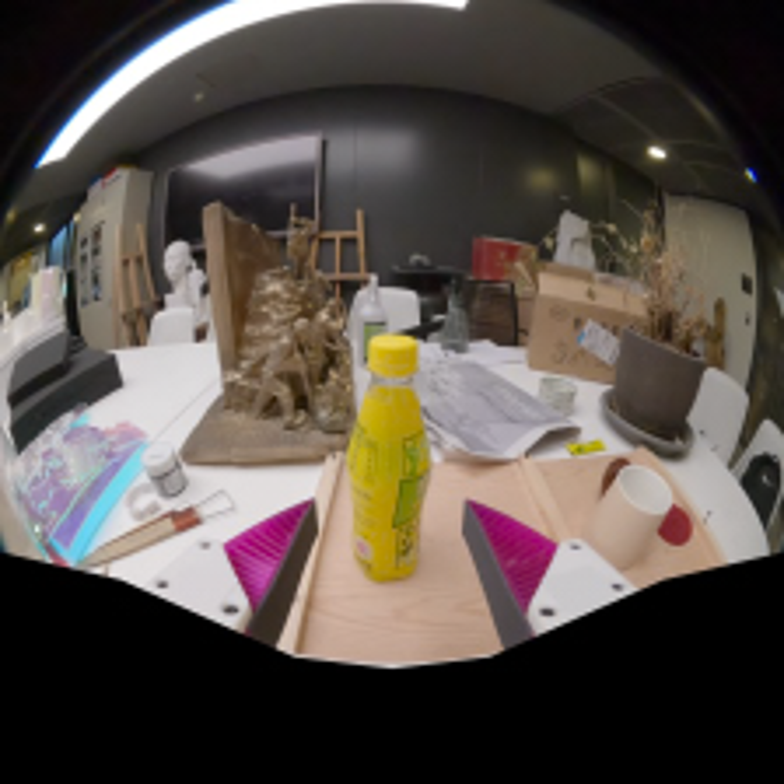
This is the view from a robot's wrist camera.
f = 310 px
[request] With the gripper opened to 0.1 metres, will the yellow bottle at <390, 446> fit between the fingers?
[reply] Yes.
[request] Tell me how far into the scene the yellow bottle at <390, 446> sits, measured from the camera.
[reply] 0.191 metres.
